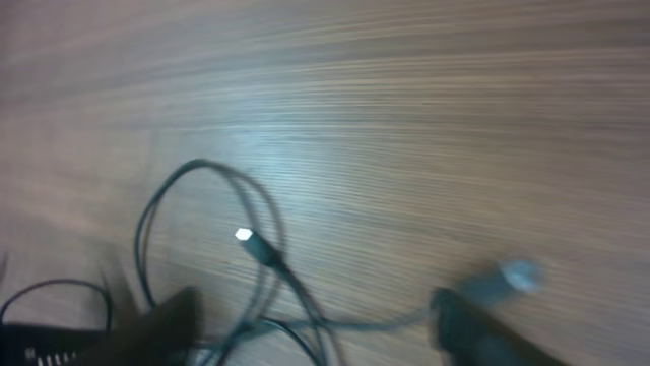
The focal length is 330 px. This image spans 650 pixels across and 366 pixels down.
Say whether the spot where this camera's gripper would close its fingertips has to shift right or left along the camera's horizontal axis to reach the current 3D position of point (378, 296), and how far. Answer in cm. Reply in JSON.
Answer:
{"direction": "right", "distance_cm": 3.2}

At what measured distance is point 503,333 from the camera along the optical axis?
0.07 m

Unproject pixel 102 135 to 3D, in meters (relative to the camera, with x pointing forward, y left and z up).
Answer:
(0.316, 0.212, 0.045)

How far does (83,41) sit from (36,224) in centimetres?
20.2

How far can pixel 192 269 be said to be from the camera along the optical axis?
24.7cm

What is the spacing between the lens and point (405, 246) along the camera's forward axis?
0.18m

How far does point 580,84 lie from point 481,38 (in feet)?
0.17

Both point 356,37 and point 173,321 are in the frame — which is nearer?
point 173,321

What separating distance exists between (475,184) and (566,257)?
5.1 cm

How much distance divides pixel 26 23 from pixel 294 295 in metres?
0.48

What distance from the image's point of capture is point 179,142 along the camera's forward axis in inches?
10.57

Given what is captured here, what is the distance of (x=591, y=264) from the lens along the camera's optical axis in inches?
5.77

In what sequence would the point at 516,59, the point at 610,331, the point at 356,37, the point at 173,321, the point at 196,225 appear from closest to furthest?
the point at 173,321
the point at 610,331
the point at 516,59
the point at 356,37
the point at 196,225

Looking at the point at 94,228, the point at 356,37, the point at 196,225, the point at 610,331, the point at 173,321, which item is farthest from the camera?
the point at 94,228

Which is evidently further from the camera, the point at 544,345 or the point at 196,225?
the point at 196,225

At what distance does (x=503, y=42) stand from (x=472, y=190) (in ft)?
0.26

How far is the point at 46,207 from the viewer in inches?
13.53

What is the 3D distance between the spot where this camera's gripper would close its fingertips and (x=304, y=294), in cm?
11.7

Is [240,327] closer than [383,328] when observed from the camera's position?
No

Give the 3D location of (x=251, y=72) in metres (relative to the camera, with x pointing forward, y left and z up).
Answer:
(0.244, 0.052, 0.081)

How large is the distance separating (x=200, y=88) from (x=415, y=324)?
0.755 ft

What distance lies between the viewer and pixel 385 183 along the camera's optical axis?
0.628 feet

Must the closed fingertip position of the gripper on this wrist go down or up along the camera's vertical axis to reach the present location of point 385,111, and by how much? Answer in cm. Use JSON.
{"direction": "up", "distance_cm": 7.7}

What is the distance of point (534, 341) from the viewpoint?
15.2 centimetres

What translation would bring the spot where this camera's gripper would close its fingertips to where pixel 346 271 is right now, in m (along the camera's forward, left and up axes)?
(0.100, -0.015, -0.018)

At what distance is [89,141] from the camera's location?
323 mm

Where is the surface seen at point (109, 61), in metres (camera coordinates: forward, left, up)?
(0.325, 0.212, 0.120)
